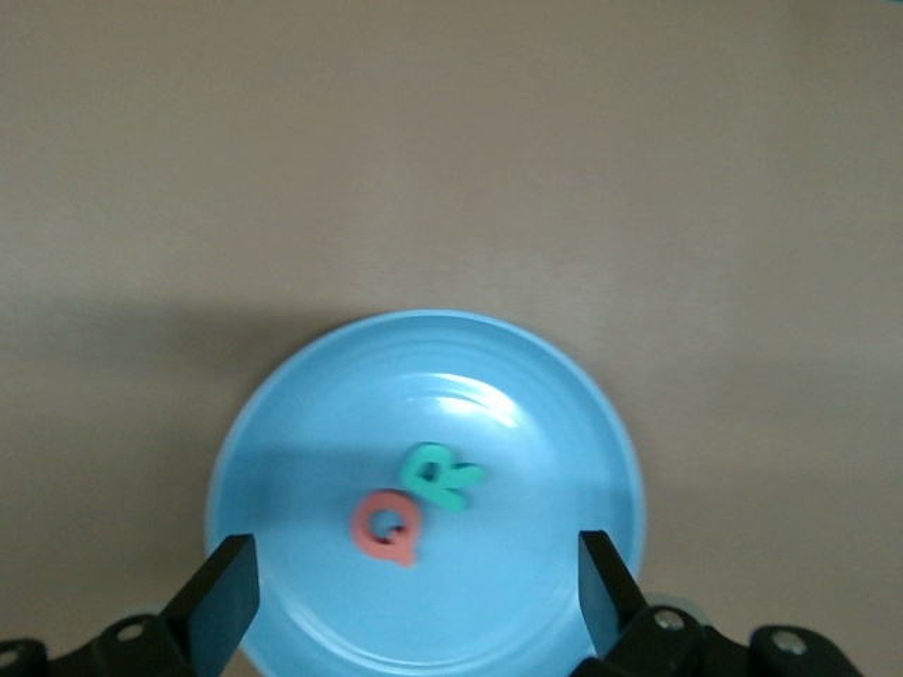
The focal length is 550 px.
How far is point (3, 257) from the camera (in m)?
0.252
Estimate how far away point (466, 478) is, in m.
0.262
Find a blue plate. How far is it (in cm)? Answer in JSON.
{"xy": [466, 384], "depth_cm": 26.5}
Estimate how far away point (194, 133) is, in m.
0.261
